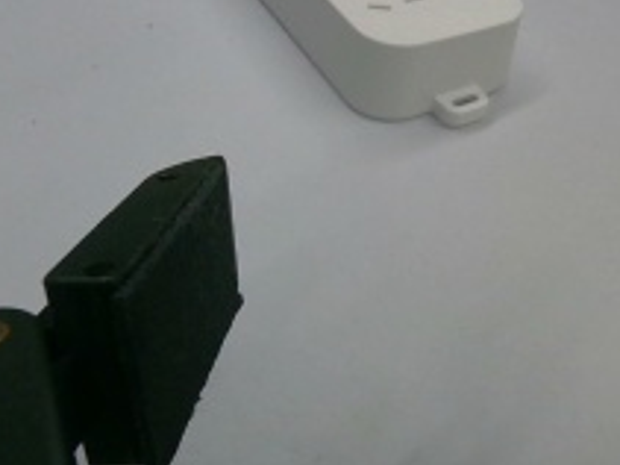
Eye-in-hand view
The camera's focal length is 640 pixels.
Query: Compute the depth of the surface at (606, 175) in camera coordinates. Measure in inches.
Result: 8.3 in
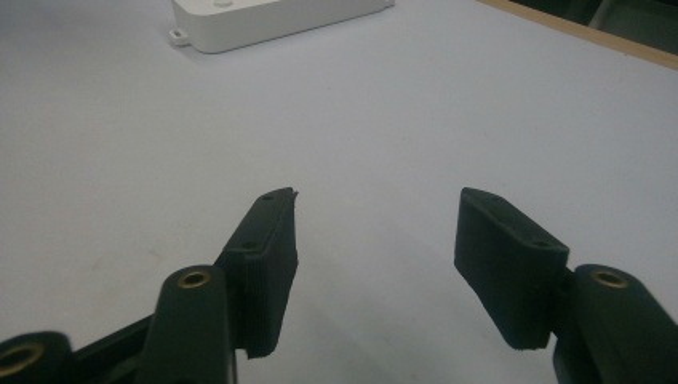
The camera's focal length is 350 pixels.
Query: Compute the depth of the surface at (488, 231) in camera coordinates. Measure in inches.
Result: 3.1 in
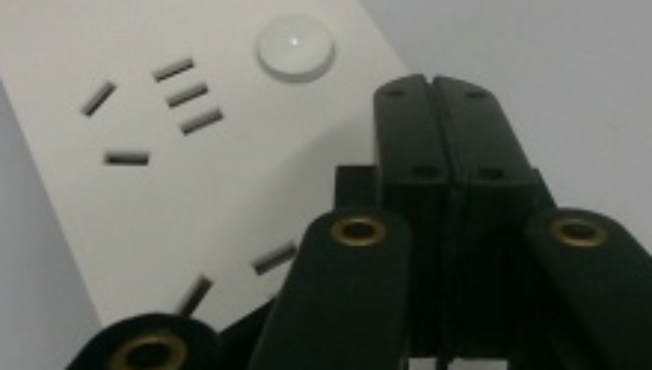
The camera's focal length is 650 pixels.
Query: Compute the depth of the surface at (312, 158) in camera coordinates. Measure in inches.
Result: 4.6 in
